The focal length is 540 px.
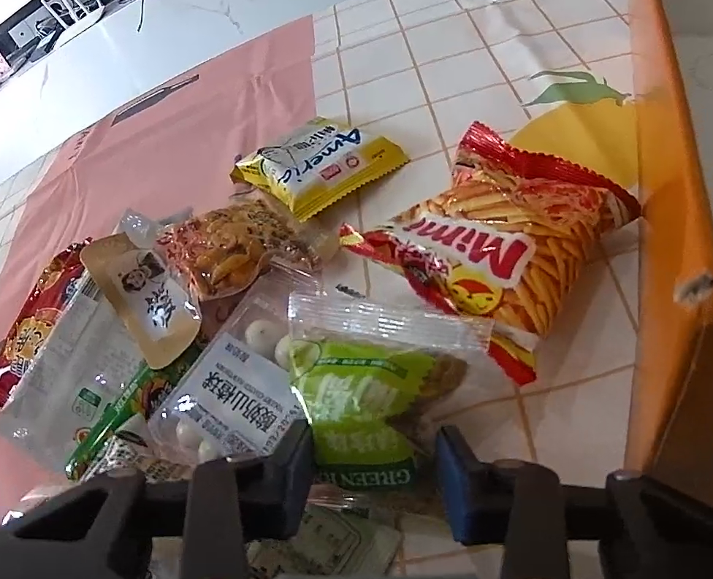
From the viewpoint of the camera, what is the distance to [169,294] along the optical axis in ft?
0.796

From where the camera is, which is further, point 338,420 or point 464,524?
point 338,420

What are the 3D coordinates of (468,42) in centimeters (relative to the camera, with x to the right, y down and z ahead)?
(7.4, -16.7, 33.7)

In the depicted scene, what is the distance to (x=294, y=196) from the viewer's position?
0.263m

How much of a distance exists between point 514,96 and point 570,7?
0.116 metres

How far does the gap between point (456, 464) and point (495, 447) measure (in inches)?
2.97

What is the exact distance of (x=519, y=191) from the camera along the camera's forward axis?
185mm

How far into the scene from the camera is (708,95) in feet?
0.768

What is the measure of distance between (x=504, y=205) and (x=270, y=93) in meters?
0.256

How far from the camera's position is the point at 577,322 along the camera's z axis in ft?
0.623

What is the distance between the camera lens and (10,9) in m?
1.515

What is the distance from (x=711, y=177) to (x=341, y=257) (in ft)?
0.576

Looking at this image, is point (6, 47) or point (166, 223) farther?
point (6, 47)

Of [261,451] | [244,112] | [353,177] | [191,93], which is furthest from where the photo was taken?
[191,93]

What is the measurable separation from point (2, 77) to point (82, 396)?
1.990 m

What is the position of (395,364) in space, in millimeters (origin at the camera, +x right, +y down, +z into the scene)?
(10, 19, 139)

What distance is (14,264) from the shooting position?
391 millimetres

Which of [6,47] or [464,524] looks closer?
[464,524]

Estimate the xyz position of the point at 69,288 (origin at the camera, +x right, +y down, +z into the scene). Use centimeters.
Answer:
(-16.4, -0.2, 28.3)

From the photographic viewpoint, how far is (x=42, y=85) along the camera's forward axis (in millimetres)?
1530

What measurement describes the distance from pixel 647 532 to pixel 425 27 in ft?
1.247

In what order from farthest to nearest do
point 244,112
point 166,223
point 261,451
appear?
point 244,112
point 166,223
point 261,451

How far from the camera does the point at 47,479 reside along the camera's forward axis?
234 mm
